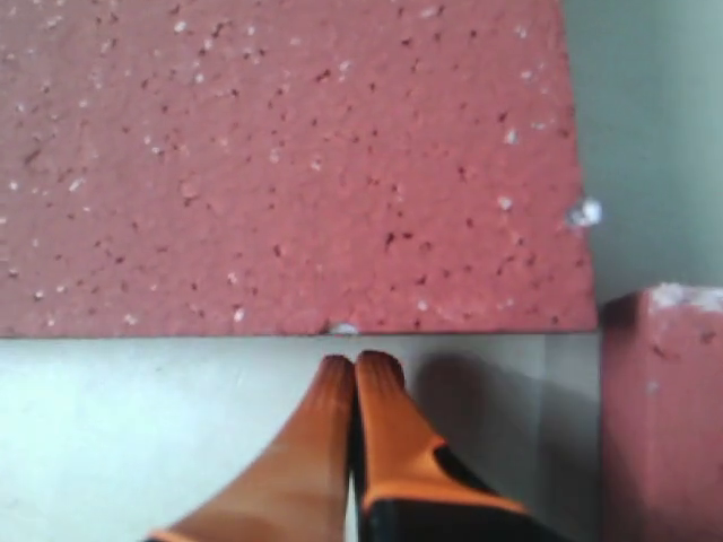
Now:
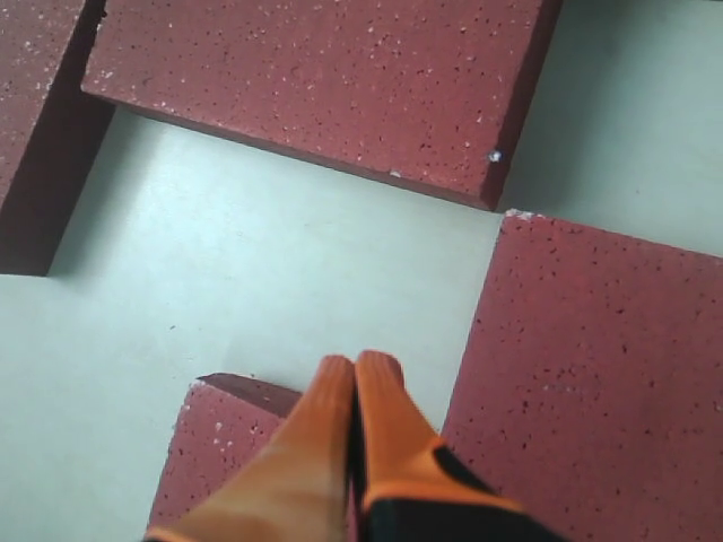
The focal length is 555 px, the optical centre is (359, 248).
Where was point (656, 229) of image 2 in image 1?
out of view
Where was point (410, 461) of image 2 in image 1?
on the gripper
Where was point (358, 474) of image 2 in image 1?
on the gripper
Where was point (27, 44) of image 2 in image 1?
out of view
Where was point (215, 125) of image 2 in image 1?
out of view
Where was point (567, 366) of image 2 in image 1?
out of view
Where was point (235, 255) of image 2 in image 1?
[19, 439]
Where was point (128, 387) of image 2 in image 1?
out of view
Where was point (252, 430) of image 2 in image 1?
out of view
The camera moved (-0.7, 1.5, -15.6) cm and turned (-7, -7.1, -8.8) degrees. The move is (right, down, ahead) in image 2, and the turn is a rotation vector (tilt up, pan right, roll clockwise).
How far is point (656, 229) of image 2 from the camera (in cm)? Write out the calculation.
Same point in image 1: out of view, so can't triangulate
Depth: about 25.2 cm
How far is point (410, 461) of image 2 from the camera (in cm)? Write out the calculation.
Same point in image 1: it moves with the camera, so can't triangulate
Depth: about 7.7 cm
